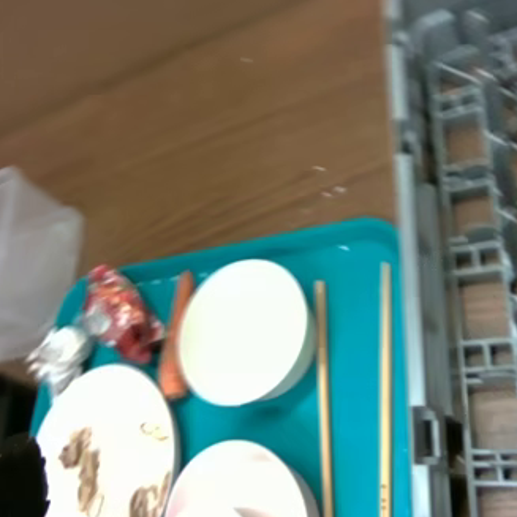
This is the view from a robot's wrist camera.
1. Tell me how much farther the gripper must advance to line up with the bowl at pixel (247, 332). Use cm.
The bowl at pixel (247, 332) is 28.2 cm ahead.
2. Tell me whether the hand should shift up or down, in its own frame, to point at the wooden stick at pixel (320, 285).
Move down.
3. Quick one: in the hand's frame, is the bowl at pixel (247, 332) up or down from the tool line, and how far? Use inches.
You'd move 5.5 in down.
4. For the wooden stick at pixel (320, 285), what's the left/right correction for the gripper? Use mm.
It comes to 27 mm to the right.
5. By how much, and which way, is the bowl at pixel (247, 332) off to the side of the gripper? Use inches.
1.3 in to the left, more or less.
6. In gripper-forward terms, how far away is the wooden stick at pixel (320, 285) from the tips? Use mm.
Looks like 320 mm.
